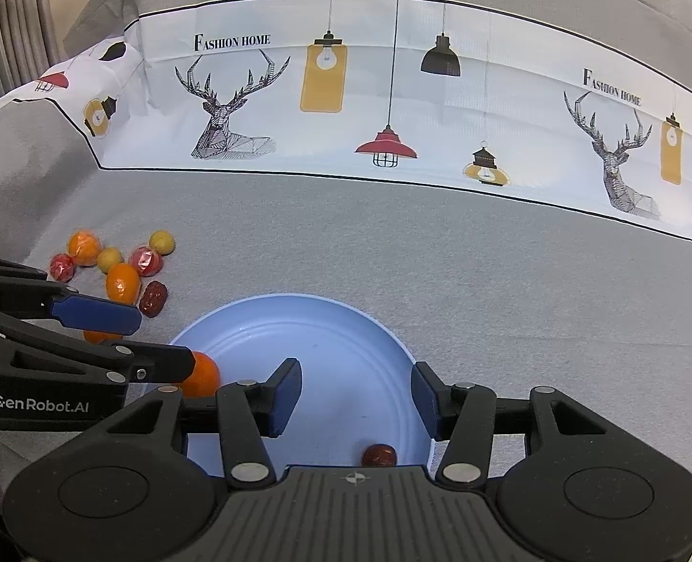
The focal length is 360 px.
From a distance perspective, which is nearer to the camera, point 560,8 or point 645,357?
point 645,357

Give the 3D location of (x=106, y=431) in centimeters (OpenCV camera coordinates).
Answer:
(-5.4, 3.3, 6.2)

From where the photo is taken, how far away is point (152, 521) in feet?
0.13

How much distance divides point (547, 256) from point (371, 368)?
0.779 feet

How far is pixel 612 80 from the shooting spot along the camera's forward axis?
1.291 feet

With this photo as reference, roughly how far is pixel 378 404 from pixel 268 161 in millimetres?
346

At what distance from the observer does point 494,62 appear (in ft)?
1.38

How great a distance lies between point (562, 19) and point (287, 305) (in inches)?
22.53

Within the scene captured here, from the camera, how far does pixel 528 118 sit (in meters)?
0.44

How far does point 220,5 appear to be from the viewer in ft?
1.37

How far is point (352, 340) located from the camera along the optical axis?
0.27 metres

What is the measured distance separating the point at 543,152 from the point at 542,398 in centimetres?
49.1

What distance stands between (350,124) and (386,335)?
1.108 feet

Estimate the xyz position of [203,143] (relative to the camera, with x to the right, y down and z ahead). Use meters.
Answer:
(-0.211, -0.202, 0.474)

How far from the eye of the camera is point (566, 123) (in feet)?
1.43

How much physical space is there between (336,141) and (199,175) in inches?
7.50

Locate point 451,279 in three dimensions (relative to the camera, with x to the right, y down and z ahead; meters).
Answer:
(0.097, -0.002, 0.324)

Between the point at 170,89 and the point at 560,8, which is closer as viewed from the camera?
the point at 560,8

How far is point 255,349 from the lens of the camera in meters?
0.27

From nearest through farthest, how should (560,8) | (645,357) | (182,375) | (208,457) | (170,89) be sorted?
(182,375) < (208,457) < (645,357) < (560,8) < (170,89)

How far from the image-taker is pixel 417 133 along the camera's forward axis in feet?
1.52

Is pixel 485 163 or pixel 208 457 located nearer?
pixel 208 457

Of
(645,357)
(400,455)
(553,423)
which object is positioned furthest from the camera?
(645,357)
